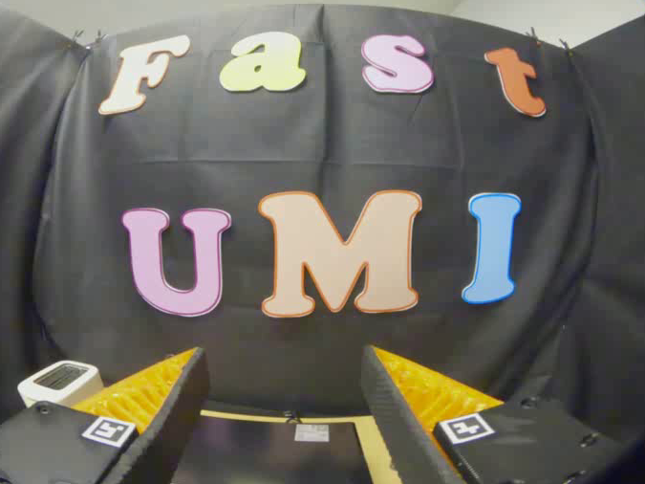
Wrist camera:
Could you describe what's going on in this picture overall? A two-fingered gripper with yellow and black fingers points toward a black backdrop covered in colorful cut-out letters. The letters read "Fast" on the top row and "UMI" below. A small white device with a grey screen sits at the lower left, and a dark surface with a light yellowish edge lies between the fingers.
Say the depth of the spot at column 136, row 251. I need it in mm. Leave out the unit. 695
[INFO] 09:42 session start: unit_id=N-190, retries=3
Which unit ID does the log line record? N-190
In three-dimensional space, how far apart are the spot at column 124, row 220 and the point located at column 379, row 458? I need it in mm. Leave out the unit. 900
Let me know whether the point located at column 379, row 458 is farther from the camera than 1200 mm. nope
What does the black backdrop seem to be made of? It looks like fabric, with visible creases and folds.
